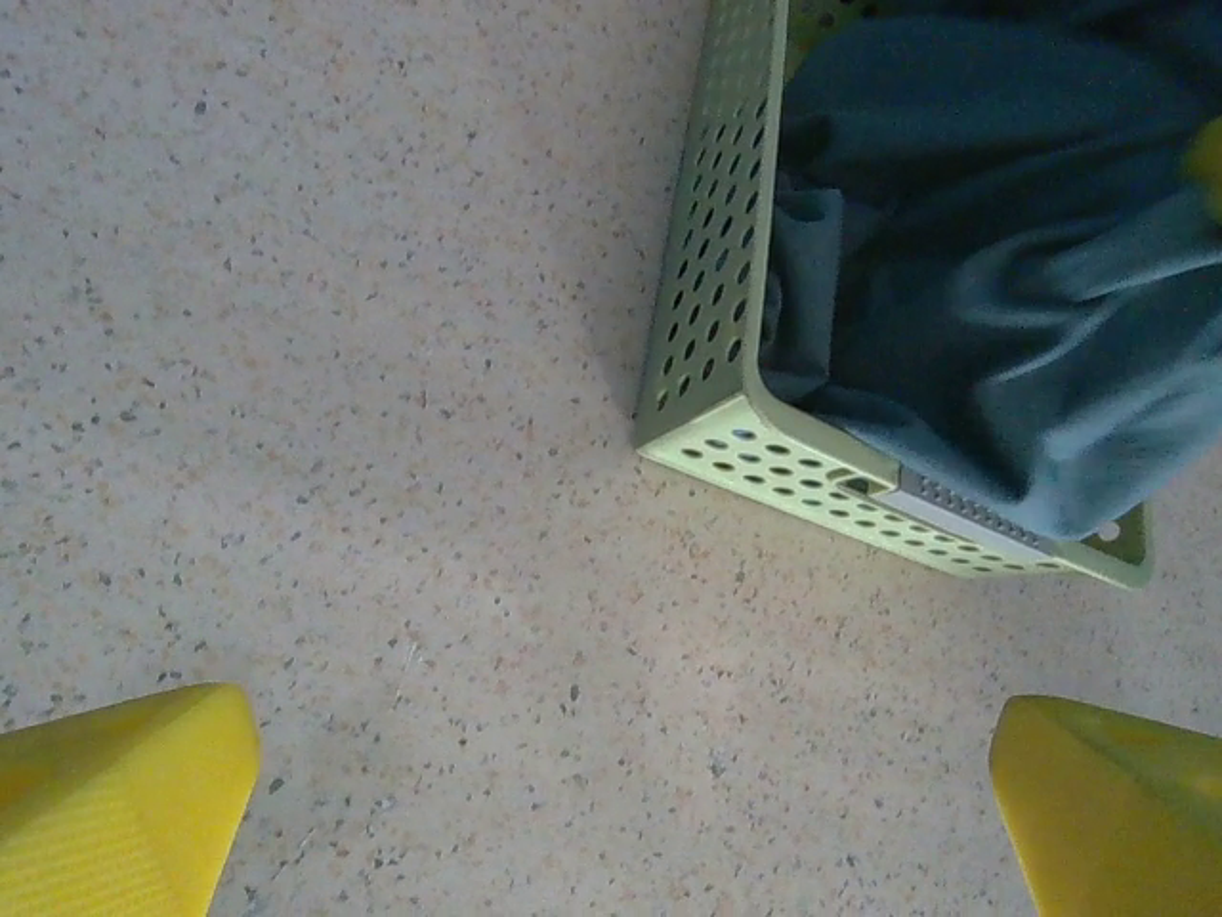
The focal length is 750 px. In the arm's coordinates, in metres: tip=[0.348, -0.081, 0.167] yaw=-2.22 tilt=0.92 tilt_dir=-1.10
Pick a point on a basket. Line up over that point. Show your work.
Basket: pixel (716, 308)
Going straight down, the gripper lands at: (366, 715)
Error right in the image ≈ 0.086 m
Error up in the image ≈ 0.130 m
Image right, in the arm's axes = (cos(yaw), sin(yaw)) = (cos(-2.22), sin(-2.22)) = (-0.605, -0.797)
Image up, in the arm's axes = (-sin(yaw), cos(yaw)) = (0.797, -0.605)
Move = error right · image right + error up · image up = 0.086 · (-0.605, -0.797) + 0.130 · (0.797, -0.605) = (0.052, -0.147) m
New position = tip + move = (0.348, -0.081) + (0.052, -0.147) = (0.400, -0.228) m
Length of the move = √(0.052² + (-0.147)²) = 0.156 m
Lined up before moving (within 0.02 m)? 0.156 ≥ 0.02, so no
